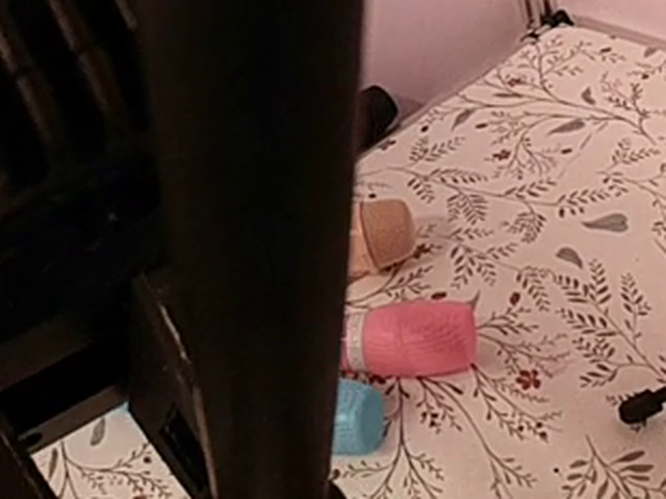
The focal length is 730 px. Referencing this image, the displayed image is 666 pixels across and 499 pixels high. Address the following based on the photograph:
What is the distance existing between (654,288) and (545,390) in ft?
0.32

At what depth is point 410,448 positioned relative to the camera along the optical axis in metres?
0.39

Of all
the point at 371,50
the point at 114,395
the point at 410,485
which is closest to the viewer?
the point at 114,395

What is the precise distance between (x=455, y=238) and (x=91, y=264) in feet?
1.33

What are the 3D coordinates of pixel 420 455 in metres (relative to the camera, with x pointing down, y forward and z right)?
(0.112, 0.388, 0.049)

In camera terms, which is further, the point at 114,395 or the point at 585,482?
the point at 585,482

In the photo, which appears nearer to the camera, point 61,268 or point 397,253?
point 61,268

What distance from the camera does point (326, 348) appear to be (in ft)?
0.17

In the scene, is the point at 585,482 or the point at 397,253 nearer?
the point at 585,482

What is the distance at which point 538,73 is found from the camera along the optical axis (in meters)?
0.63

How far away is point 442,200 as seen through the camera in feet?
1.77

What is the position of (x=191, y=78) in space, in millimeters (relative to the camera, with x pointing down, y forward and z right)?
(-8, 34, -7)

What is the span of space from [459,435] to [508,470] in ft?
0.12

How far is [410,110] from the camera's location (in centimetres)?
71.6

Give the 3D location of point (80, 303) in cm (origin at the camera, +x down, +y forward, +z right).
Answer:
(1.0, 12.0, -4.3)

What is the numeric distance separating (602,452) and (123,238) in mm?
308

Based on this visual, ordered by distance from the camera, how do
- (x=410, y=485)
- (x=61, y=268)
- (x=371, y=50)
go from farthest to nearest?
(x=371, y=50) > (x=410, y=485) > (x=61, y=268)

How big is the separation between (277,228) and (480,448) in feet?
1.20

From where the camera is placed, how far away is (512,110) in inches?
23.48

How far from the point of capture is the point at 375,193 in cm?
57.3

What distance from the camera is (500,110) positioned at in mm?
603

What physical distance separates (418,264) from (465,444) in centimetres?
14.9

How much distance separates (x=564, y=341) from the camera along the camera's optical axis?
412 millimetres
